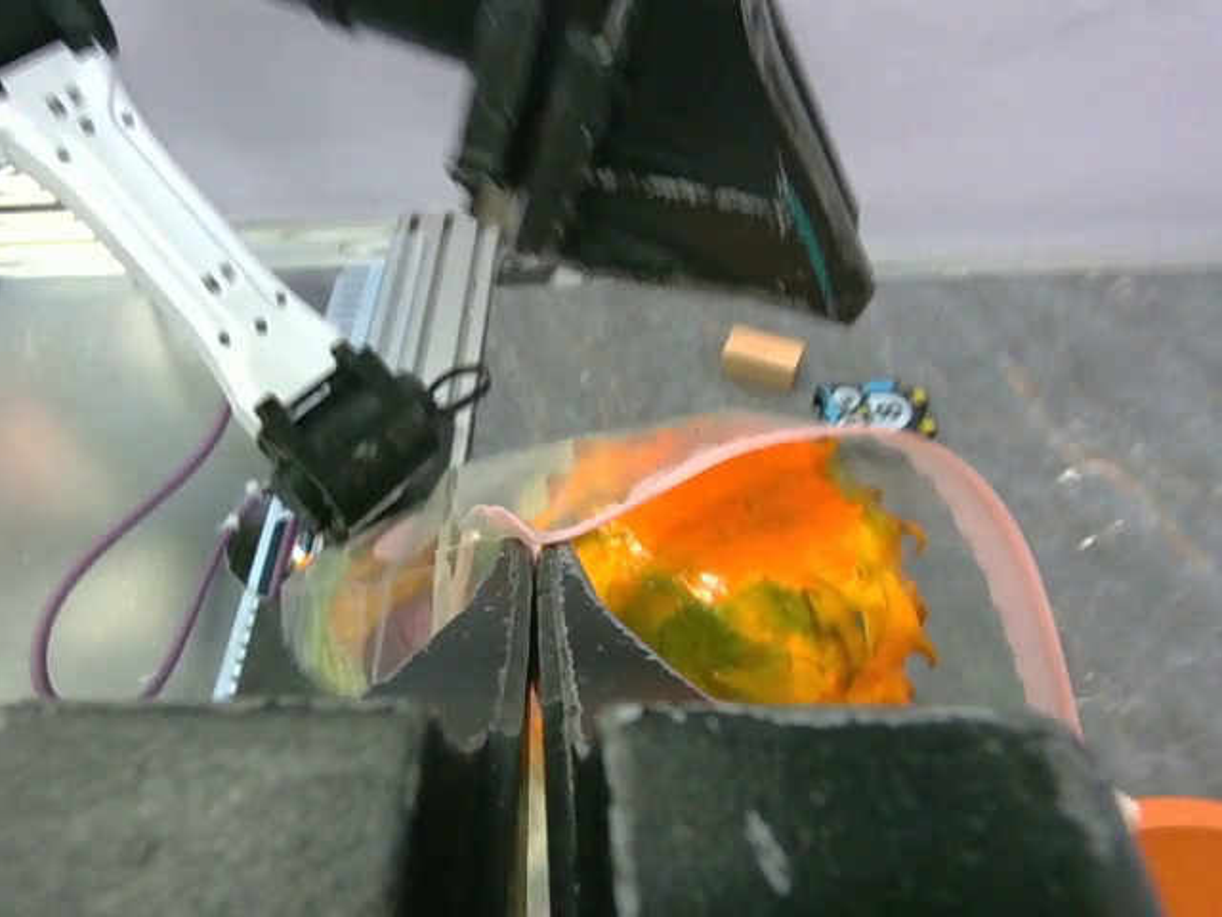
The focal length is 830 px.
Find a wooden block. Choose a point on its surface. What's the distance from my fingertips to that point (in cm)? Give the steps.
Where the fingertips would meet: pixel (537, 554), depth ~ 15.0 cm
Wooden block: pixel (760, 354), depth ~ 55.5 cm
Forward = object depth - fingertip depth = 55.5 - 15.0 = 40.5 cm
Right of the fingertips ~ 14.6 cm
Down from the fingertips ~ -8.9 cm
Distance = sqrt(forward**2 + right**2 + down**2) = sqrt(40.5**2 + 14.6**2 + (-8.9)**2) = 44.0 cm
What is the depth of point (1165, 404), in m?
0.529
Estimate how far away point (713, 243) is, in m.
0.187
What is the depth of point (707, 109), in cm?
16.5
